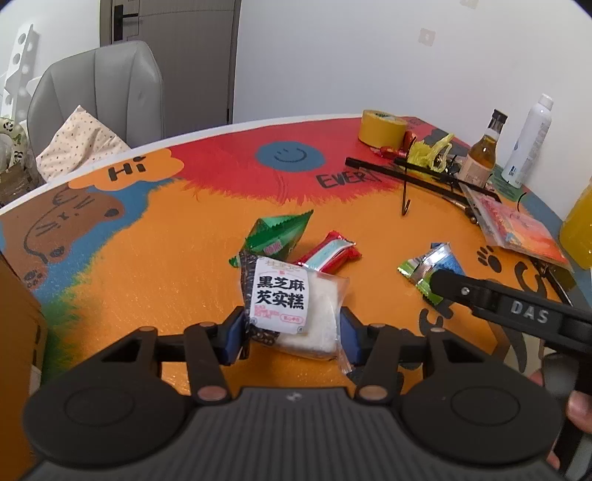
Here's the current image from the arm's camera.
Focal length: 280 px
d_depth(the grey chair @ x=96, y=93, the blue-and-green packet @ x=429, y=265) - 39.0cm
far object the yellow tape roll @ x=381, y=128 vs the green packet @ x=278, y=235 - The yellow tape roll
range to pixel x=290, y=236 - 19.5cm
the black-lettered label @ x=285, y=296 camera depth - 14.0cm
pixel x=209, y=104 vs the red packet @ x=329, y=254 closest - The red packet @ x=329, y=254
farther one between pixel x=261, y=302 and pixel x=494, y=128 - Pixel x=494, y=128
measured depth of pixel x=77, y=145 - 58.6cm
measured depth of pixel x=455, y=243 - 27.4cm
